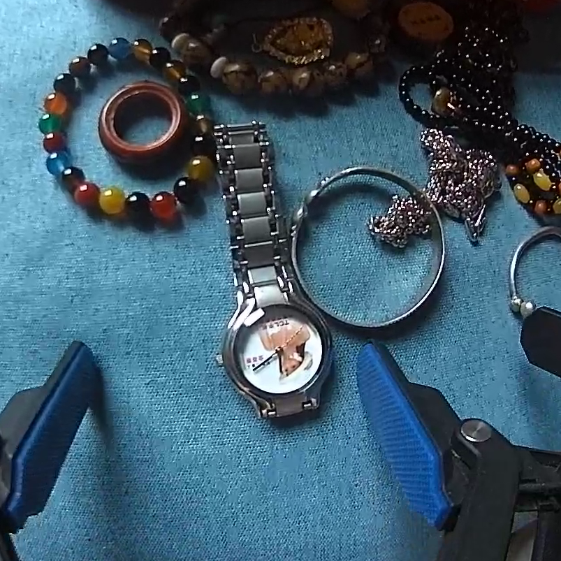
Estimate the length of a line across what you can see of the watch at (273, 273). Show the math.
True size ≈ 7.6 cm
Edge pixels: (271, 148), (276, 417)
Apparent size = √((276 − 271)² + (417 − 148)²) = 269 px
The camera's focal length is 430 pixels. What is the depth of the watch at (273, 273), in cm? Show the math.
Depth = focal length × true size ÷ apparent size = 430 × 7.6 ÷ 269 = 12.1 cm
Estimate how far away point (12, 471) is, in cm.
6.3
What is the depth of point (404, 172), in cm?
13.5
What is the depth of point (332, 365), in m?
0.119
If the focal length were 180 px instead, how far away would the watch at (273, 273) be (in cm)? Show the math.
Depth = focal length × true size ÷ apparent size = 180 × 7.6 ÷ 269 = 5.1 cm
